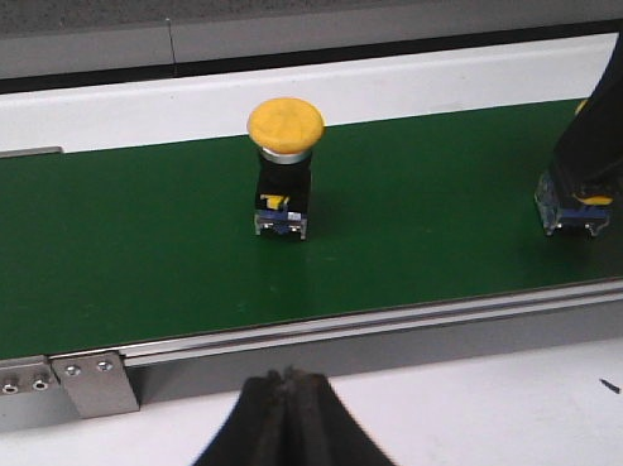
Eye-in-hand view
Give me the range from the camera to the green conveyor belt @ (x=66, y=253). 35.2 cm, roughly.
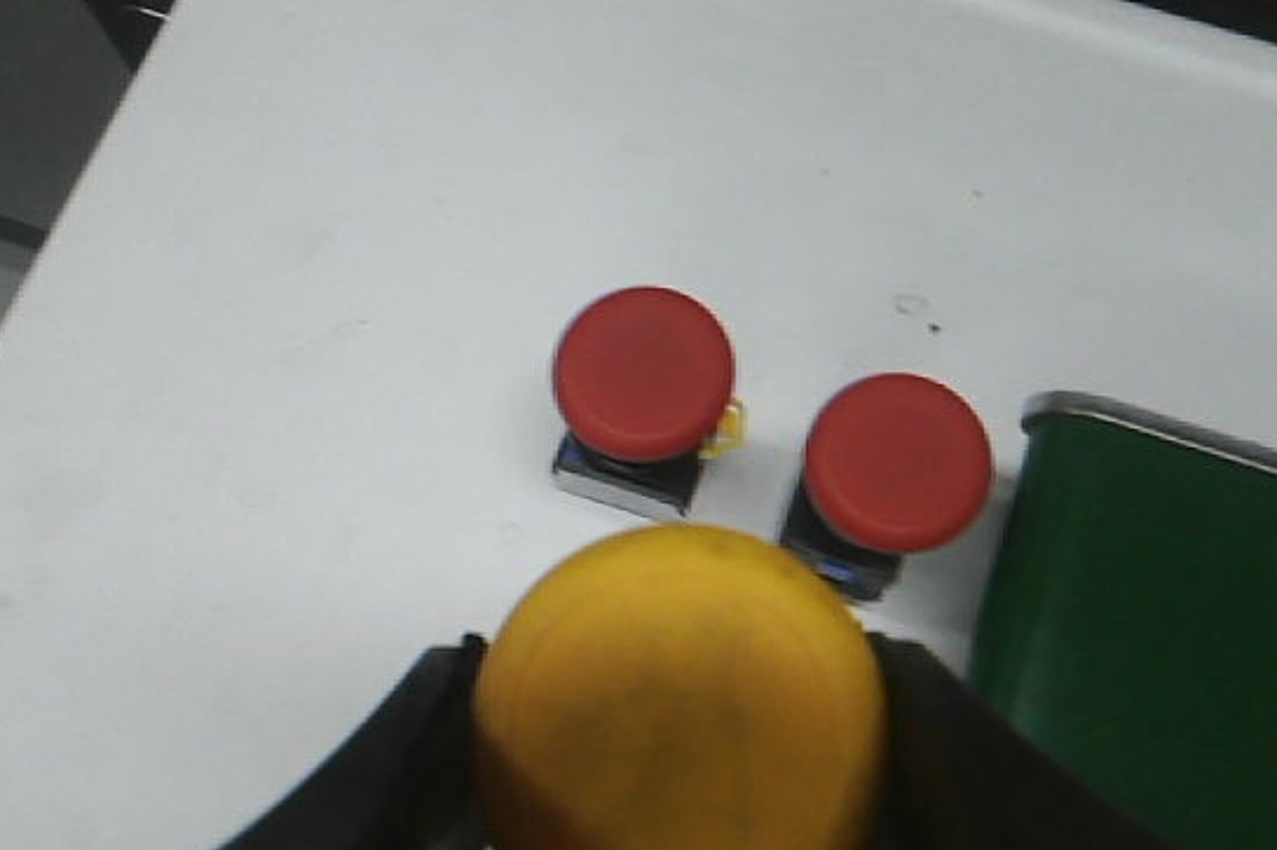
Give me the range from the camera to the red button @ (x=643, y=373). 23.6 cm, roughly.
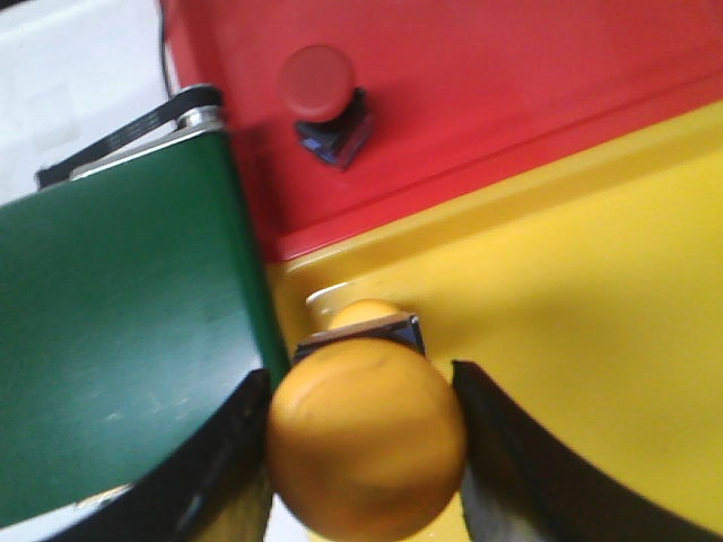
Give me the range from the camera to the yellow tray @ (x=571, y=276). 31.7 cm, roughly.
